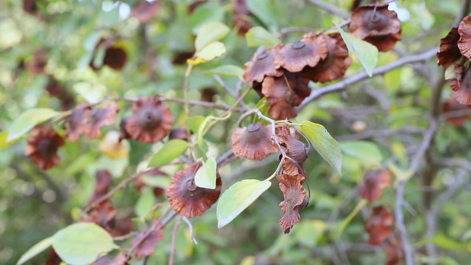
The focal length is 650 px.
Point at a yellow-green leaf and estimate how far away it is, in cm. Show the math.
Pixel: (238, 199)
Edges: (217, 217), (269, 181)
Size in the image = √((269 - 217)² + (217 - 181)²) = 63 px
True size ≈ 2.6 cm
Distance from the camera = focal length · true size / size in the image = 650 · 2.6 / 63 = 26.8 cm
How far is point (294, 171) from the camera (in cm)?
26.3
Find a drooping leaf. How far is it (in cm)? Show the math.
Pixel: (29, 121)
Edges: (6, 137), (63, 112)
Size in the image = √((63 - 6)² + (137 - 112)²) = 62 px
True size ≈ 3.5 cm
Distance from the camera = focal length · true size / size in the image = 650 · 3.5 / 62 = 36.7 cm
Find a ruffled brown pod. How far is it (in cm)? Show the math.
Pixel: (291, 199)
Edges: (289, 232), (293, 175)
Size in the image = √((293 - 289)² + (232 - 175)²) = 57 px
True size ≈ 2.3 cm
Distance from the camera = focal length · true size / size in the image = 650 · 2.3 / 57 = 26.2 cm
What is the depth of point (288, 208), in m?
0.261
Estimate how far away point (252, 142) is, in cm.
29.1
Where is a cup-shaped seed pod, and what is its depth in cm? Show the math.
Pixel: (191, 193)
Edges: (166, 188), (218, 197)
Size in the image = √((218 - 166)² + (197 - 188)²) = 53 px
True size ≈ 2.5 cm
Distance from the camera = focal length · true size / size in the image = 650 · 2.5 / 53 = 30.7 cm
